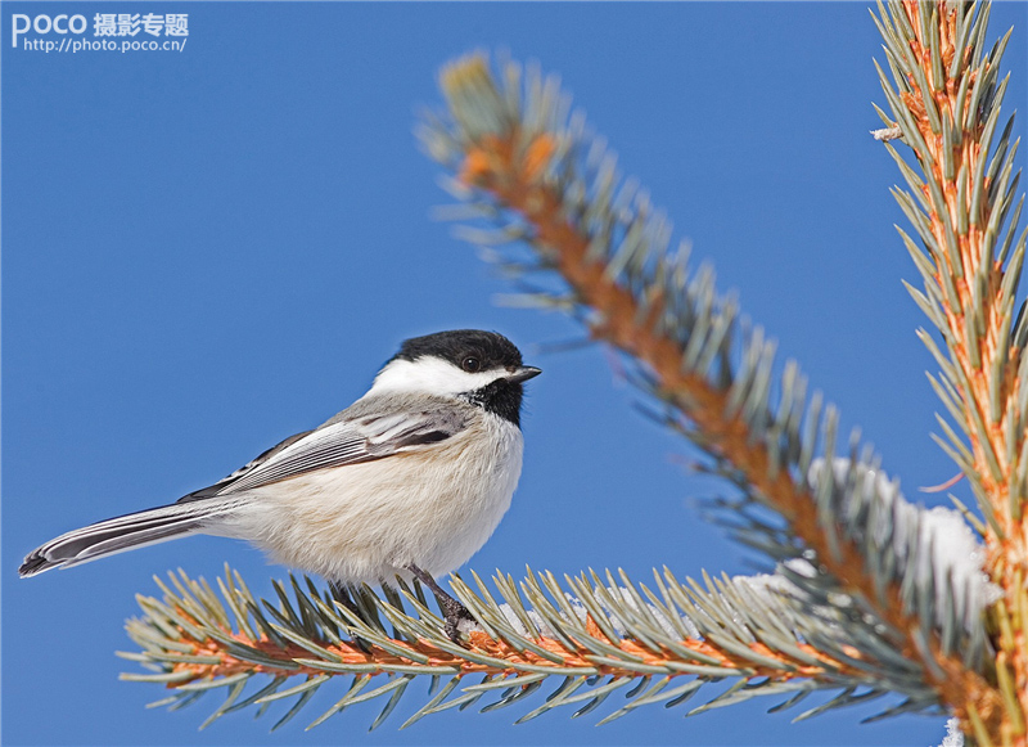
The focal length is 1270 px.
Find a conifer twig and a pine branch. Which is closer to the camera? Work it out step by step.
Conifer twig: at (670, 333), depth ≈ 23.8 cm
Pine branch: at (512, 648), depth ≈ 32.7 cm
Compare the depths: 23.8 < 32.7
Closer: conifer twig
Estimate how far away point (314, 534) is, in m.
0.48
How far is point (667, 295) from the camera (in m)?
0.24
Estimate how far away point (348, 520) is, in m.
0.47
